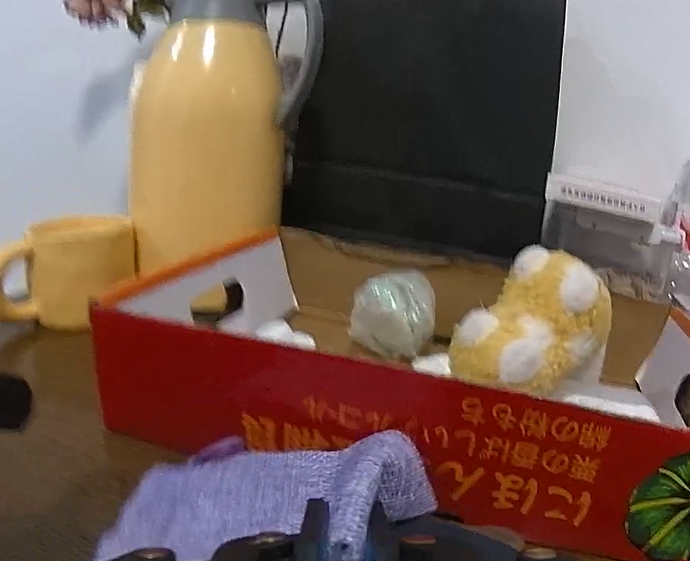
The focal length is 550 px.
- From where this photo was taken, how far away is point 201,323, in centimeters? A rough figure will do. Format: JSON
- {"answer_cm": 33}
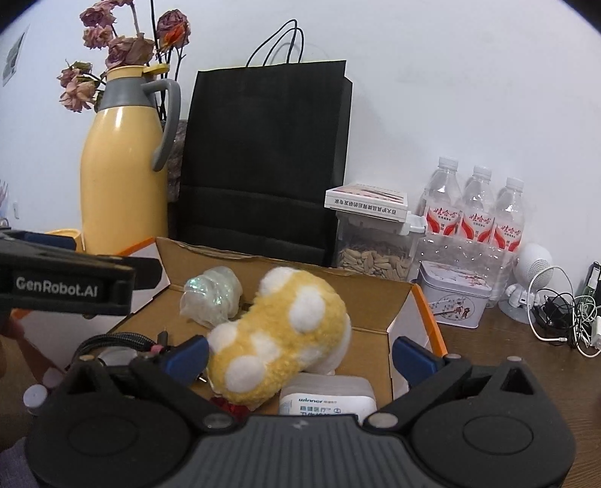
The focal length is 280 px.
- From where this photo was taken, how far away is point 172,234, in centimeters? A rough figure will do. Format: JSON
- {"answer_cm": 45}
